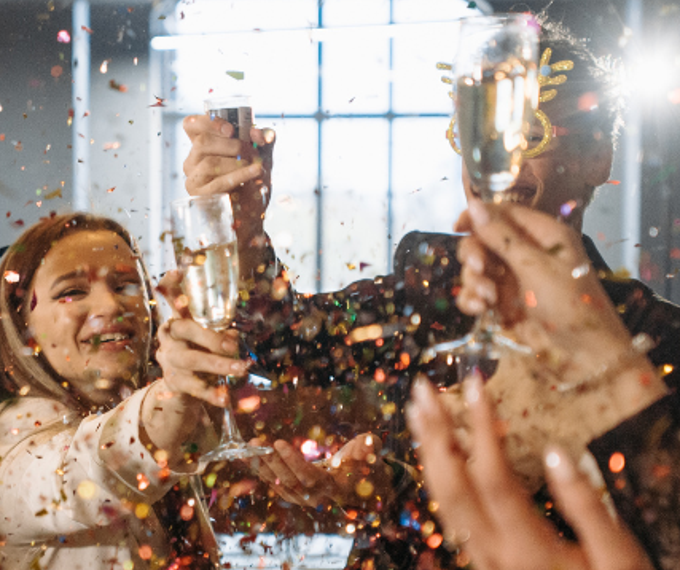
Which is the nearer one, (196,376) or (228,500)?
(196,376)

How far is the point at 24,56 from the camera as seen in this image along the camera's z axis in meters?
9.13

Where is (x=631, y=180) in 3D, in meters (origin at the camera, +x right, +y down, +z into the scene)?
(2.11, -0.75, 8.85)

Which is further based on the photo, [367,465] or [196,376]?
[367,465]

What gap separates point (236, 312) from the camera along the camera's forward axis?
0.90m

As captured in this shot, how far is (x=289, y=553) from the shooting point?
1.89 meters

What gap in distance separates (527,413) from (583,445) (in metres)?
0.42

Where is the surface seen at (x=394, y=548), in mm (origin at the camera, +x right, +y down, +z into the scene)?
(58, 284, 1240)

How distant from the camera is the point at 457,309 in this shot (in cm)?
133

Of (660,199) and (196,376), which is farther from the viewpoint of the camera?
(660,199)

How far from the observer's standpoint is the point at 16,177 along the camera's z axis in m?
9.52

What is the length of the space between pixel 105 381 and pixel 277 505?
22.4 inches

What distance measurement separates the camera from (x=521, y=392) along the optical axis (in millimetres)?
1042

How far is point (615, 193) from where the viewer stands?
9431 mm

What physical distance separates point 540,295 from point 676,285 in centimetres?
810

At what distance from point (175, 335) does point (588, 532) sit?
472 millimetres

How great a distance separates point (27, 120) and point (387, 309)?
8.52m

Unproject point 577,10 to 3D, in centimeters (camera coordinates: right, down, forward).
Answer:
(178, -208, 920)

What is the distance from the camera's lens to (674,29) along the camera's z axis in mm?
8544

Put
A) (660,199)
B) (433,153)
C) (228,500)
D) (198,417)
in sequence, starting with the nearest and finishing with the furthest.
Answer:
(198,417)
(228,500)
(660,199)
(433,153)

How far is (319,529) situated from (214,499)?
507 millimetres

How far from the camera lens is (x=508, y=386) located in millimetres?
1065

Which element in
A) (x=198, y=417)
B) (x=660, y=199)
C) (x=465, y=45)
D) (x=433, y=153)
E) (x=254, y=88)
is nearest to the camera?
(x=465, y=45)
